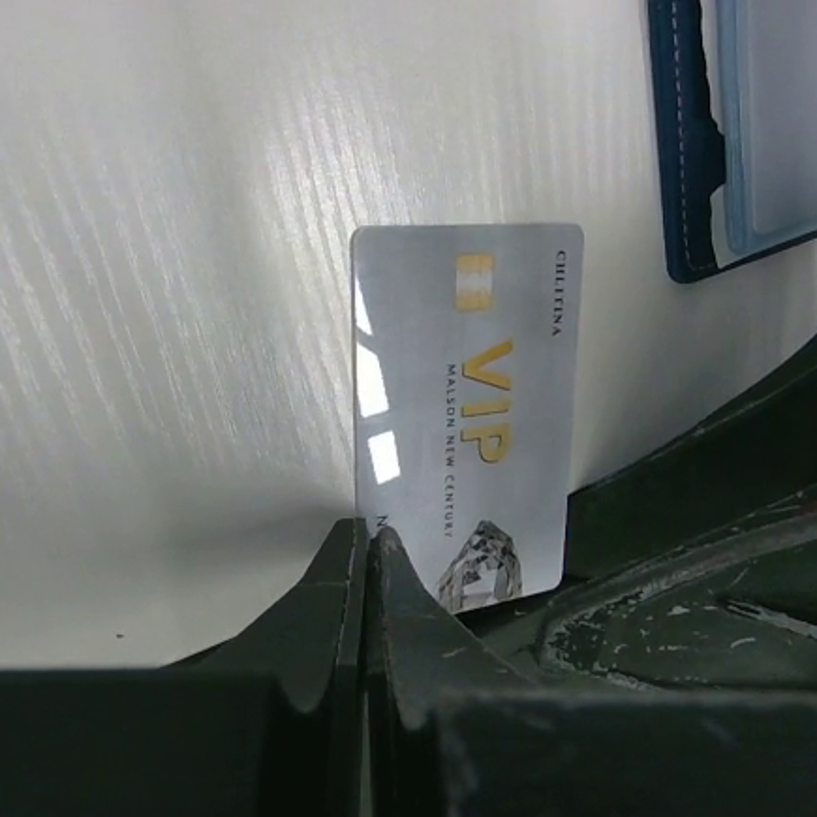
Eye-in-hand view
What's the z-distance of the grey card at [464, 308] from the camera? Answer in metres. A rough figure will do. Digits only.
0.15

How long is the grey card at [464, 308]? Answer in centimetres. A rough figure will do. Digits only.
8

